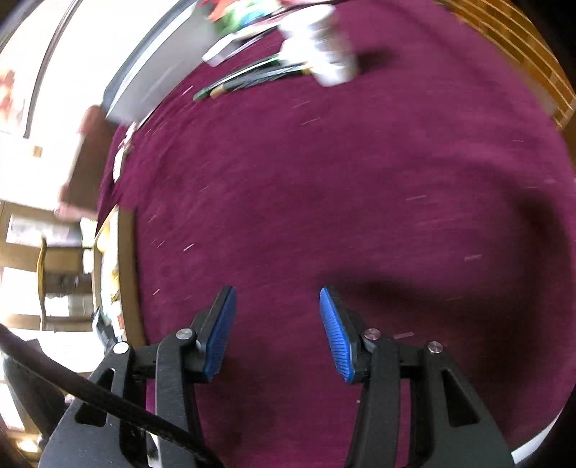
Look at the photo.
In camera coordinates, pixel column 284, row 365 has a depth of 165 mm.
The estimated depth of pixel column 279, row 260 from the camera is 180 mm.
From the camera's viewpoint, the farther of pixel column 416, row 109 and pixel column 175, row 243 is pixel column 175, row 243.
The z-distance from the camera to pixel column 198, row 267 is 231 mm.
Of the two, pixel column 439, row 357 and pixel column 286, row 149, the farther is pixel column 286, row 149.
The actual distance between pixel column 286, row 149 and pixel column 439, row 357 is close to 189 mm.
